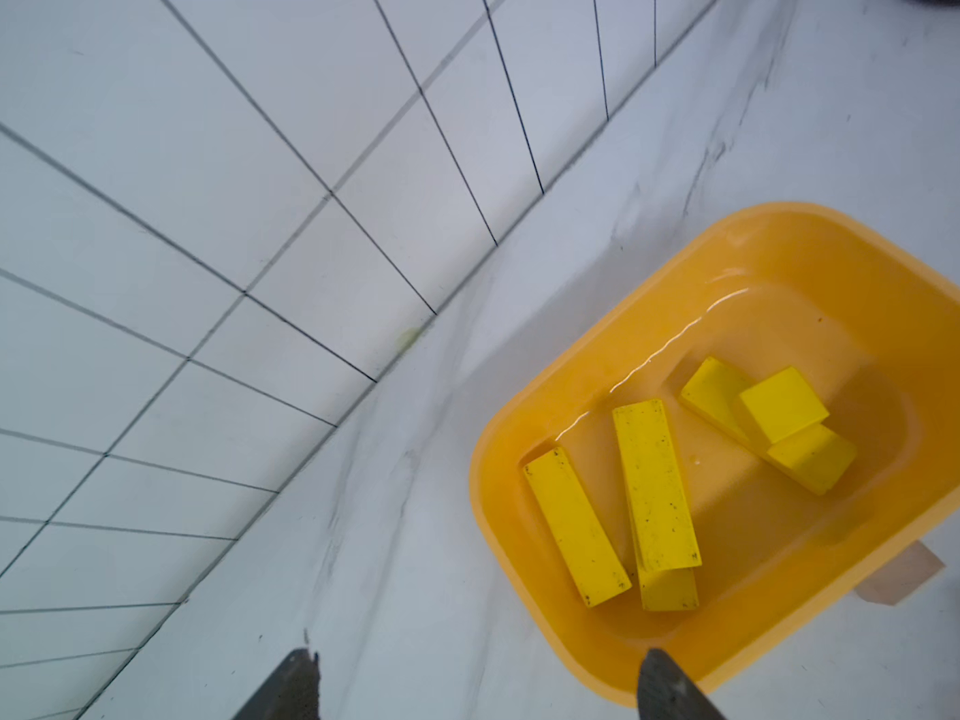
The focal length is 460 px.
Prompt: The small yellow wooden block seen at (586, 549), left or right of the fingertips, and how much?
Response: Right by 7.3cm.

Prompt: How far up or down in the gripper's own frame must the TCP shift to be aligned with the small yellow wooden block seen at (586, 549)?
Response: Down by 10.6cm.

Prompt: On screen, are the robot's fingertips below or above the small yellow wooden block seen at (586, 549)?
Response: Below.

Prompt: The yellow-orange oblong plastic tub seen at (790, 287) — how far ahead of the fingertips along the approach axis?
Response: 22.6cm.

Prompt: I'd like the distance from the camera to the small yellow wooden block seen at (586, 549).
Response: 27.5cm.

